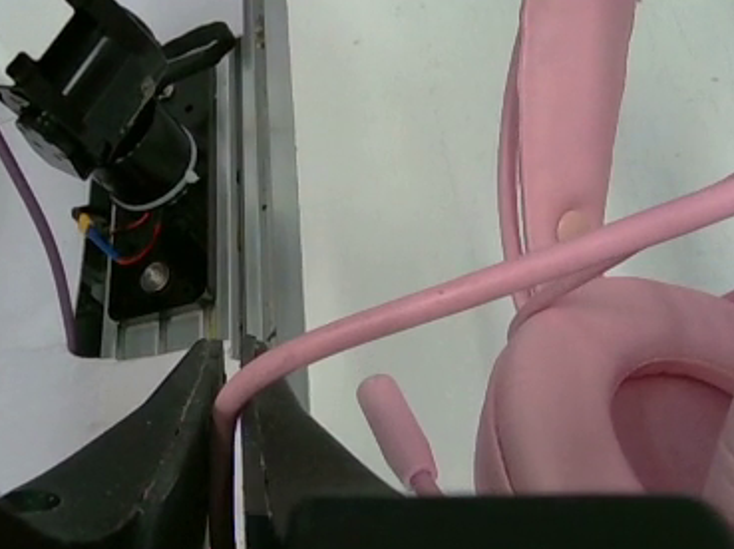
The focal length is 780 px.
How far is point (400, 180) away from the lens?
0.45 meters

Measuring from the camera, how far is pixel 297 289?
438 millimetres

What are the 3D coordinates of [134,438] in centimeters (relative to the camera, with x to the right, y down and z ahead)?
(-2.8, 2.0, 9.1)

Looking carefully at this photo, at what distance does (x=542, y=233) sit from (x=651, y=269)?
0.19 m

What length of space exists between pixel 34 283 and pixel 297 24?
25.3cm

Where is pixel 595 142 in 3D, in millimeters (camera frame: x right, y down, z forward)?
(61, -36, 218)

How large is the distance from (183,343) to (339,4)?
0.829 feet

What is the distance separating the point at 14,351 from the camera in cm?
48.6

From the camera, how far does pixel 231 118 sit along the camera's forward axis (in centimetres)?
51.8

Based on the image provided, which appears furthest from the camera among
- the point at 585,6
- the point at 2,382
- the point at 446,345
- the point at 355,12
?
the point at 355,12

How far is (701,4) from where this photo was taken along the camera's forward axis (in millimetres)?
436

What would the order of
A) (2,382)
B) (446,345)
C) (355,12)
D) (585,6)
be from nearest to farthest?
(585,6)
(446,345)
(2,382)
(355,12)

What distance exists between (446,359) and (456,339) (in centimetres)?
1.1

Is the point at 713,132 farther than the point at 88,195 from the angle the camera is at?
No

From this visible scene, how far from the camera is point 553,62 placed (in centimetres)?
21.0

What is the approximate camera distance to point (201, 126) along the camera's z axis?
508mm

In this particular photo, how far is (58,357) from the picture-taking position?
47.1 centimetres

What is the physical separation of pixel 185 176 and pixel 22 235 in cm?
15.1

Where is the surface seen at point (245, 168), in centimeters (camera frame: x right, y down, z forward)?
(-7.9, -6.9, 50.0)

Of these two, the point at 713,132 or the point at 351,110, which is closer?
the point at 713,132

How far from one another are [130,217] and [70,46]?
134 millimetres

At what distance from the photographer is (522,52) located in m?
0.21

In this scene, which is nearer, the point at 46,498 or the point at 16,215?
the point at 46,498
